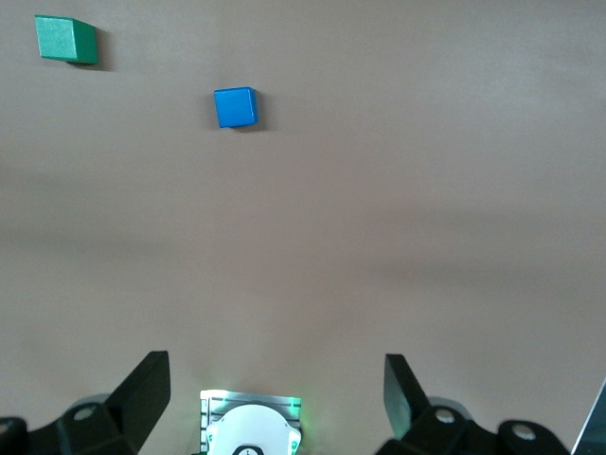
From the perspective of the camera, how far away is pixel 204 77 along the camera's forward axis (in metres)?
0.531

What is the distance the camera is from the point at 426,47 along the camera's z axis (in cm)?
51.9

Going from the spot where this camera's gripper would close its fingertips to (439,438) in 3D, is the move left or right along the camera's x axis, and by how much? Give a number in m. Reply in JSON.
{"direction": "right", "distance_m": 0.046}

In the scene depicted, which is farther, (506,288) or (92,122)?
(506,288)

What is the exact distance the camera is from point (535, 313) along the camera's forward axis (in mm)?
653

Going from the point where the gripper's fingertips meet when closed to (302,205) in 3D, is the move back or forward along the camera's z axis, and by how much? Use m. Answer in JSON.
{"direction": "forward", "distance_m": 0.427}

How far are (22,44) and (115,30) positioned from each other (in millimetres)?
136

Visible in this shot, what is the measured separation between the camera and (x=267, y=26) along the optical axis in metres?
0.510

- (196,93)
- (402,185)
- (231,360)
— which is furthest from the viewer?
(231,360)

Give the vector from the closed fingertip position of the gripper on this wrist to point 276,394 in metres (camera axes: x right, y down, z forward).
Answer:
(-0.045, 0.262, 0.545)

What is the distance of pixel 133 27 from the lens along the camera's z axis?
1.673 feet

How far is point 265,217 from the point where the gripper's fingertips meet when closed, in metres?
0.443

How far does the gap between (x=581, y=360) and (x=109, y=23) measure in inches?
38.40

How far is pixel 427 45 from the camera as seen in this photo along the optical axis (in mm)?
518

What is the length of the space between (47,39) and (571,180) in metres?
0.784

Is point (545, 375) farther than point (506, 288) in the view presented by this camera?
Yes

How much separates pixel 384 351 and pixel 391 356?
0.570 meters

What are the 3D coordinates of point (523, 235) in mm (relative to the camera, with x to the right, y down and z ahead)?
(363, 11, 606)

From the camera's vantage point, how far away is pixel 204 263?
2.041 ft

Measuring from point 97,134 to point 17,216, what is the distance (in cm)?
20.2

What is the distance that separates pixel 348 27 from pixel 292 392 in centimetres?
63.6

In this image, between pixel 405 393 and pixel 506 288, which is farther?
pixel 506 288

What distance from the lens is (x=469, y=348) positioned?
0.676 meters

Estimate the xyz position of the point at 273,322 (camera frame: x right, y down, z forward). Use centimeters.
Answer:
(-5.8, 16.8, 65.8)

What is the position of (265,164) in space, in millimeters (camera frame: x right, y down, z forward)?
(-62, -100, 570)

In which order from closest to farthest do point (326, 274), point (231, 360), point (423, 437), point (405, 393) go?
point (423, 437)
point (405, 393)
point (326, 274)
point (231, 360)

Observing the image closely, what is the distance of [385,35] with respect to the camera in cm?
51.4
